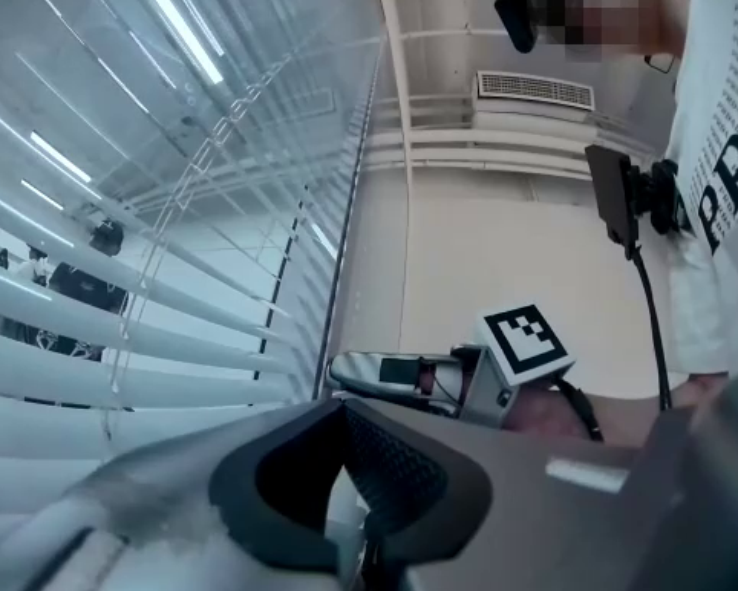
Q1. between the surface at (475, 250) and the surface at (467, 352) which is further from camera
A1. the surface at (475, 250)

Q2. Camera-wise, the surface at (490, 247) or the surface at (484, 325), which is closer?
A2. the surface at (484, 325)

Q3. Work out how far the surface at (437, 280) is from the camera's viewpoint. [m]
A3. 1.582m

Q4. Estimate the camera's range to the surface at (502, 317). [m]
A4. 0.169m

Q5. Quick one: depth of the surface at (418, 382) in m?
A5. 0.167m

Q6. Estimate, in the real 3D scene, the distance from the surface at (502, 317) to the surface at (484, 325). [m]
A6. 0.018m

